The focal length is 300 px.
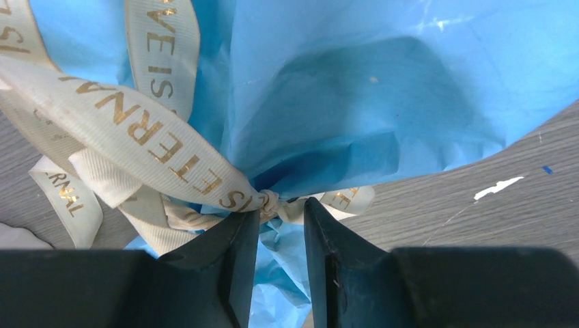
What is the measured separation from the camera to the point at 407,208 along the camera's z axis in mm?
194

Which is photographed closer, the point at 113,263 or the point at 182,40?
the point at 113,263

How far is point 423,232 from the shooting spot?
0.20 metres

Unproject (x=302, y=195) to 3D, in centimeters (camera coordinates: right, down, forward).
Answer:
(0.8, 1.3, 13.5)

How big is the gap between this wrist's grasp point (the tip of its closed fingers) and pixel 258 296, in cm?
6.7

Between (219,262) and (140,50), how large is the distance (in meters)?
0.07

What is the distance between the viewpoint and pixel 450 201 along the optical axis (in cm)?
18.9

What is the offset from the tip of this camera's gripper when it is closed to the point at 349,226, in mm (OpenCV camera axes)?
(48, 23, 57)

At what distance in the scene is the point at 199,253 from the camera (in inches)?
3.01

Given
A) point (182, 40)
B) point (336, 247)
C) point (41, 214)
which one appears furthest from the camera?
point (41, 214)

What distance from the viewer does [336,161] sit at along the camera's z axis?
0.13 meters

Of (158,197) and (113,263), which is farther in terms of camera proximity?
(158,197)

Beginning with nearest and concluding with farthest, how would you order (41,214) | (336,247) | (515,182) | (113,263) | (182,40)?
(113,263) < (336,247) < (182,40) < (515,182) < (41,214)

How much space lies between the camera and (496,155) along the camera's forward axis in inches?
6.74

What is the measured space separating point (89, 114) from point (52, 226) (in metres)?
0.21

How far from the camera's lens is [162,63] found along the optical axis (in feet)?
0.34

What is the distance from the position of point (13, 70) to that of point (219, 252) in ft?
0.26

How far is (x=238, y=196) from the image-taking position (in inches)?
4.40

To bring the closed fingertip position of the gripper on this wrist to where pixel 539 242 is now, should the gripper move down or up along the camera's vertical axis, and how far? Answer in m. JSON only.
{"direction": "down", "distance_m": 0.032}

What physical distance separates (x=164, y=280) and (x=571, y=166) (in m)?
0.22

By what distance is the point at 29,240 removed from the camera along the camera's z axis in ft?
0.78

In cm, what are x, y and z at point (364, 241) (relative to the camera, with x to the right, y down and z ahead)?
(2.3, 2.2, 8.7)

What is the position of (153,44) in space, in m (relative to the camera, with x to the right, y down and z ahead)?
(-0.045, -0.042, 0.100)

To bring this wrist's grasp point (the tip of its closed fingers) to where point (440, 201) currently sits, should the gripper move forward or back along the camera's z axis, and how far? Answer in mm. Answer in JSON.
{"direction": "forward", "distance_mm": 40}

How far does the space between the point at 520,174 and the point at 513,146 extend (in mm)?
21

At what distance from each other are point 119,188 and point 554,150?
221 mm
